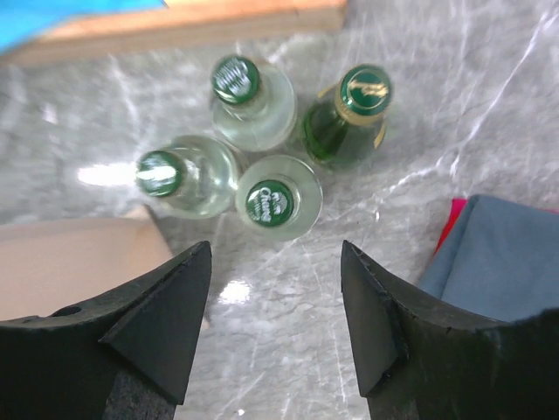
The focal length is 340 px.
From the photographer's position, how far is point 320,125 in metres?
0.24

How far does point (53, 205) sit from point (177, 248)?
0.15 meters

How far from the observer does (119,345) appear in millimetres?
71

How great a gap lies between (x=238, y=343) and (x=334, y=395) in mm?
119

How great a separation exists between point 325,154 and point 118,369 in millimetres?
215

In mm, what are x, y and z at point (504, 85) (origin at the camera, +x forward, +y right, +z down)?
(337, 217, -122)

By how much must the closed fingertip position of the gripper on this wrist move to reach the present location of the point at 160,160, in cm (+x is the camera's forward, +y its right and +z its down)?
(4.4, -6.6, -4.5)

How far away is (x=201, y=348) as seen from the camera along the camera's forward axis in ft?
1.24

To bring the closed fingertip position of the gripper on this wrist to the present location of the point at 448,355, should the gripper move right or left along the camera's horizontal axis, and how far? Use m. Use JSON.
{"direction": "right", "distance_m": 0.029}

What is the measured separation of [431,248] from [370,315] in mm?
292

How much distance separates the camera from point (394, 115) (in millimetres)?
346

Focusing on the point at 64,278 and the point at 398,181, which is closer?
the point at 64,278

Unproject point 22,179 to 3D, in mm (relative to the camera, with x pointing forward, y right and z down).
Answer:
(376, -293, -31)

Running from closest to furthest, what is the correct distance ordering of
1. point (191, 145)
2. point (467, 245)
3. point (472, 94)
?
point (191, 145)
point (467, 245)
point (472, 94)

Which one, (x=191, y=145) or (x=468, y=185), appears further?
(x=468, y=185)

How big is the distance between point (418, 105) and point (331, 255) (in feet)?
0.58

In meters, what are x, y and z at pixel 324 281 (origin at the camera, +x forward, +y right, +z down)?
(0.363, 0.041, 0.077)

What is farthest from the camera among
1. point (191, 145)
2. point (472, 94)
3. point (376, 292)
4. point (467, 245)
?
point (472, 94)

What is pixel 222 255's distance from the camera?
0.37 metres

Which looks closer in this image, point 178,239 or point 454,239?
point 454,239

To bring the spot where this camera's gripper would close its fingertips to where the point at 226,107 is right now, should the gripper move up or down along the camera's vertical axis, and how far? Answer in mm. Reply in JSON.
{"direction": "up", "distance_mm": 77}

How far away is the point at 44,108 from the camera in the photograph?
1.208 ft

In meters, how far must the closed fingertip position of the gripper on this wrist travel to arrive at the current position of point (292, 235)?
0.10

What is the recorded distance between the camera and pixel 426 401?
62 millimetres

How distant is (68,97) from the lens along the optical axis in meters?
0.37

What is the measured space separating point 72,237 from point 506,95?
0.41m

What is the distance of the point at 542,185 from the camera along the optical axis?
342mm
